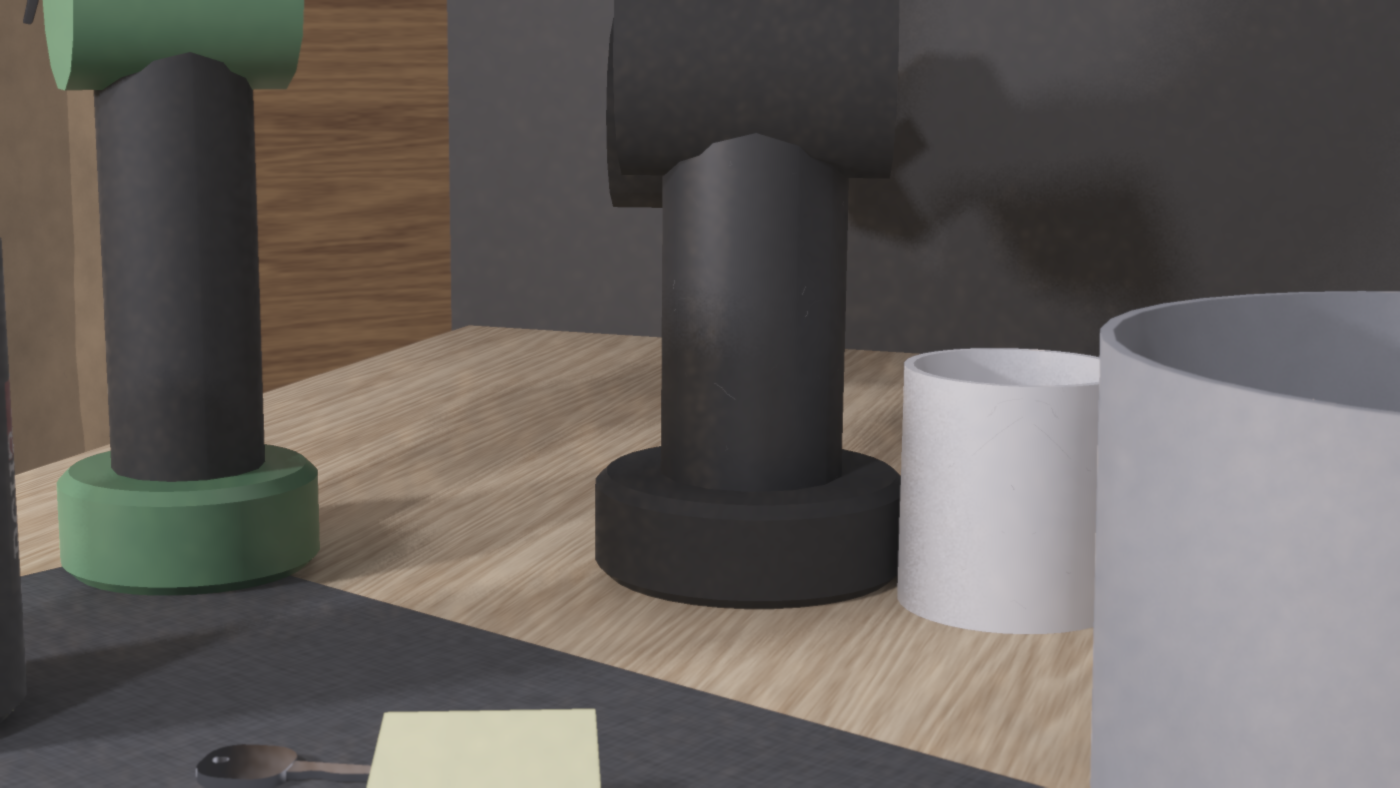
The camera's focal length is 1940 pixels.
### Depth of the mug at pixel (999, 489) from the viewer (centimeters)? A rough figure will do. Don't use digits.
Sixty centimetres

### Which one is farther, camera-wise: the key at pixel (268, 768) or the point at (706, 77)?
The point at (706, 77)

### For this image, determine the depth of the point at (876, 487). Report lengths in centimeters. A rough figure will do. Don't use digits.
Sixty-five centimetres

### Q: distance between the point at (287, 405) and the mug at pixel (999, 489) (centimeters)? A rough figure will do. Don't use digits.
Forty-seven centimetres

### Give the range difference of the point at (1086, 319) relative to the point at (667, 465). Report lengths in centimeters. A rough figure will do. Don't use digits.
Forty-four centimetres

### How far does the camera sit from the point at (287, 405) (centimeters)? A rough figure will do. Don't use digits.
Ninety-six centimetres

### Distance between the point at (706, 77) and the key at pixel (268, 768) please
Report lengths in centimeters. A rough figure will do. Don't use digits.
Twenty-six centimetres

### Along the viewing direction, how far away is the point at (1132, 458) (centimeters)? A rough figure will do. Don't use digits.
Forty-three centimetres

